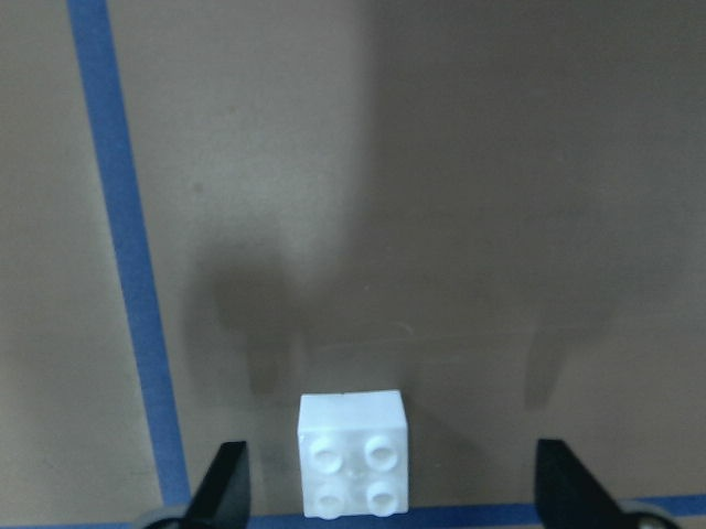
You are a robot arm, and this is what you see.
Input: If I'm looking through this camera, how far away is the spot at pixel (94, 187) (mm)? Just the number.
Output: 147
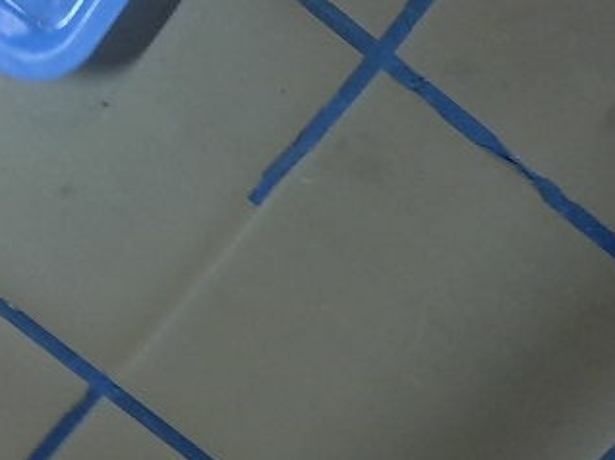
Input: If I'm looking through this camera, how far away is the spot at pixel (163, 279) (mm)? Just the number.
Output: 492
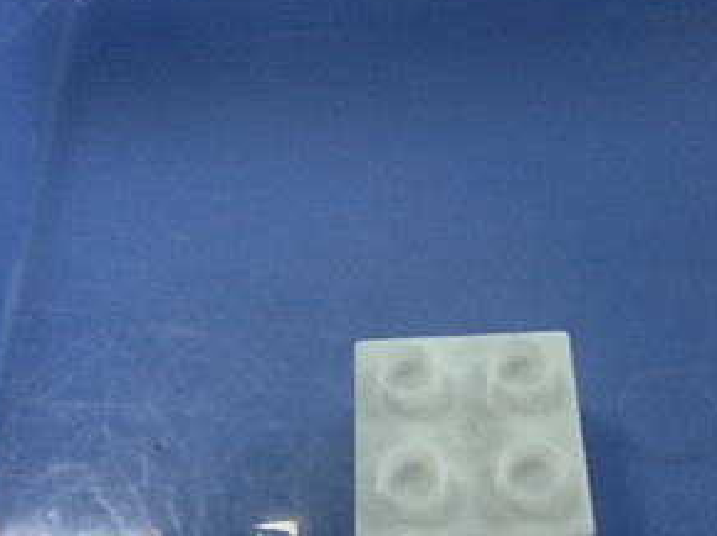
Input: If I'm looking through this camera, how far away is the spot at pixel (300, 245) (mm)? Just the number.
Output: 209
